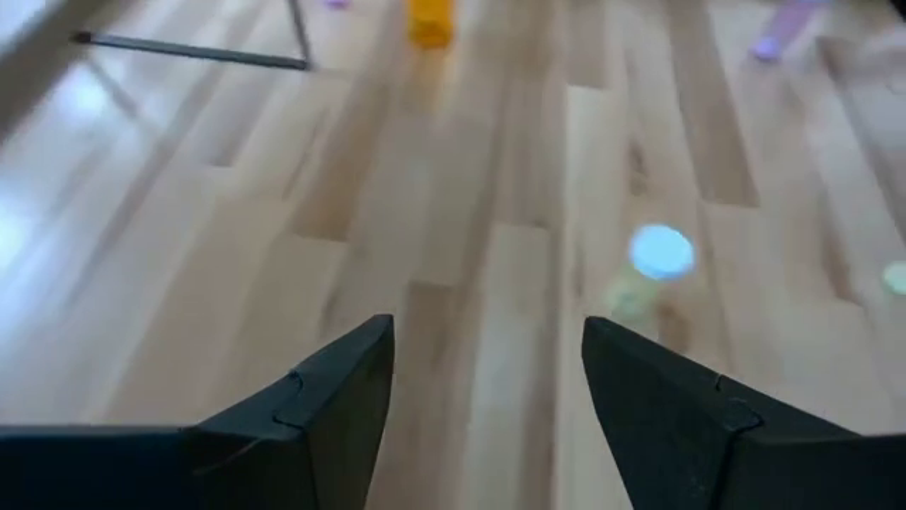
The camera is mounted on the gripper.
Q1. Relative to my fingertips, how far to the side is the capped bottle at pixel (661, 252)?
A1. right: 8.4 centimetres

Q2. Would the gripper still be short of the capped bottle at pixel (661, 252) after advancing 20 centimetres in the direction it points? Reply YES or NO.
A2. NO

